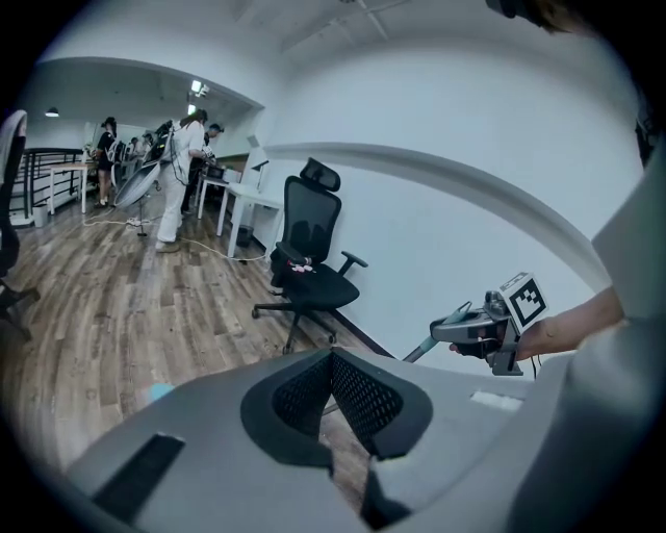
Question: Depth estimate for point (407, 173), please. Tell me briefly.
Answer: Roughly 1.002 m.

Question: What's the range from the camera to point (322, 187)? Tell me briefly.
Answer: Roughly 1.126 m from the viewpoint.

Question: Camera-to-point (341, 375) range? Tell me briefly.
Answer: It's about 0.087 m away.

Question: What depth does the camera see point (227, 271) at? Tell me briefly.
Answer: Around 1.445 m.

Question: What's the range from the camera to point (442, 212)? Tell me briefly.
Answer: 0.889 m, roughly.

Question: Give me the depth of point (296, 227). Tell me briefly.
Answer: It's roughly 1.045 m from the lens.

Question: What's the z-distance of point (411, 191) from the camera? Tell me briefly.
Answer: 1.000 m or so.

